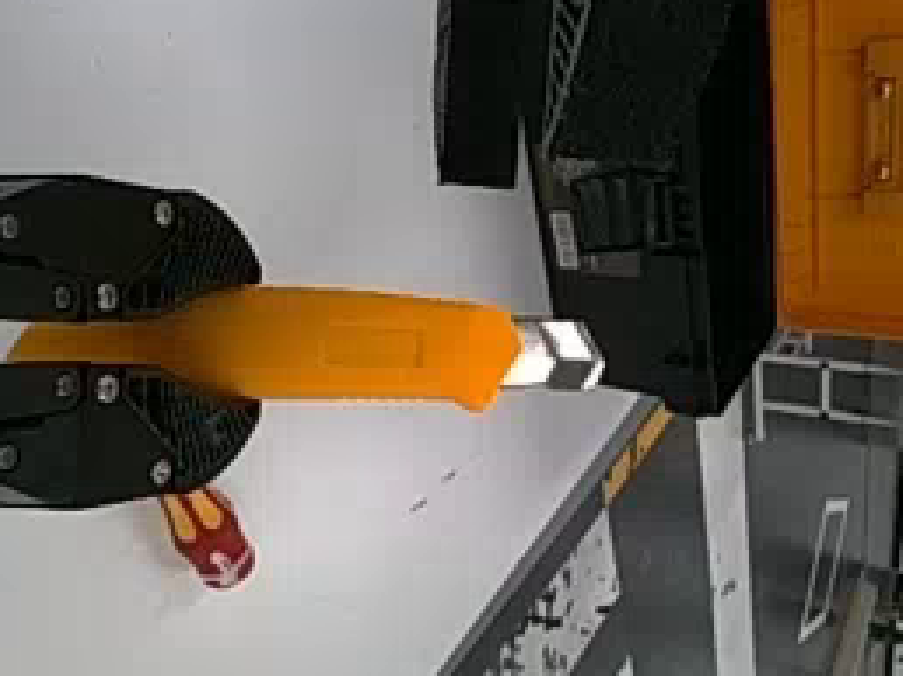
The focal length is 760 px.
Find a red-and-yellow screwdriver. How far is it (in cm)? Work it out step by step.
Pixel: (204, 537)
Edges: (180, 548), (237, 522)
Span in pixels = sqrt((237 - 180)^2 + (548 - 522)^2) = 63 px
Physical span ≈ 2.9 cm
Distance = focal length * physical span / span in pixels = 760 * 2.9 / 63 = 35.0 cm
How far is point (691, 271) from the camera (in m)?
0.562
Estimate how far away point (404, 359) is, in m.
0.198
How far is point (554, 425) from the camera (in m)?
0.703
